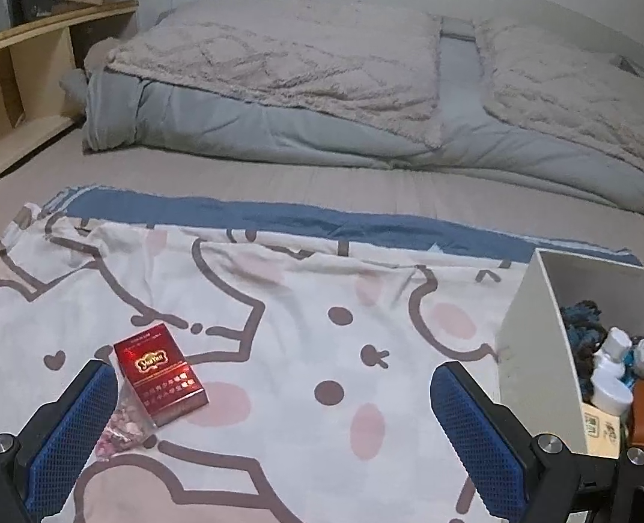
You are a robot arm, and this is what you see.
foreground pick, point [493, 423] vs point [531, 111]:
point [493, 423]
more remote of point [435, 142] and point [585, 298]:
point [435, 142]
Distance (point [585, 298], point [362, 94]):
50.5 cm
